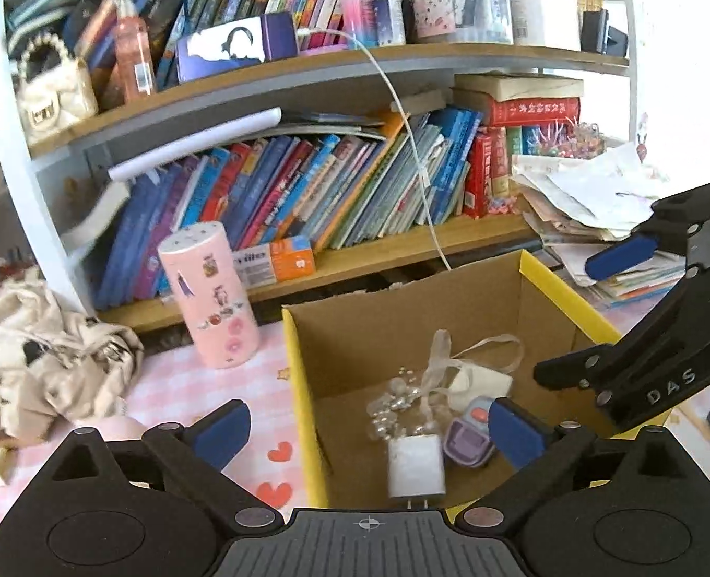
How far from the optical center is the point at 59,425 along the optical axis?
0.394 m

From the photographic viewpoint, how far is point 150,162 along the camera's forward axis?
385 millimetres

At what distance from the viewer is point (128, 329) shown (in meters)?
0.467

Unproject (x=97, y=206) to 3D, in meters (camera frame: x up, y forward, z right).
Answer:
(0.113, 0.431, -0.342)

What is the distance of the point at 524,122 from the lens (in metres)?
0.571

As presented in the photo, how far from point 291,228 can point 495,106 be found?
0.379 metres

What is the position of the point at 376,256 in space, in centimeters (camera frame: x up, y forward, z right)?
(4.7, 56.7, 3.1)

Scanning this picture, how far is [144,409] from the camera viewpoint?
0.411 m

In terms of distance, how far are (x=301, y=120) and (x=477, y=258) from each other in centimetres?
35.0

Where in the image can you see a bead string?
[396,402]

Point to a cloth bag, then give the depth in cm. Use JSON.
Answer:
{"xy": [51, 360], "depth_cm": 38.2}

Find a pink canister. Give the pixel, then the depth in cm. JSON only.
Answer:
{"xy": [211, 295], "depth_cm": 41.0}

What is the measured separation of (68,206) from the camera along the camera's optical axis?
19.11 inches

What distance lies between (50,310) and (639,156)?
95.6cm

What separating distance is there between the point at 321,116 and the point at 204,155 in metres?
0.170

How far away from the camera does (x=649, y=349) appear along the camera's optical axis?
128mm

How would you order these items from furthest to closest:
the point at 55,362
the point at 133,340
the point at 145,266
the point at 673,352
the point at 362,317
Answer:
the point at 145,266 → the point at 133,340 → the point at 55,362 → the point at 362,317 → the point at 673,352

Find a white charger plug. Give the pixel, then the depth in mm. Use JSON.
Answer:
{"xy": [416, 466], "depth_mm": 274}

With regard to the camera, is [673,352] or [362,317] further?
[362,317]

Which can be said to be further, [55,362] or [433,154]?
[433,154]

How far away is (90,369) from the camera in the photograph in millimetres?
415
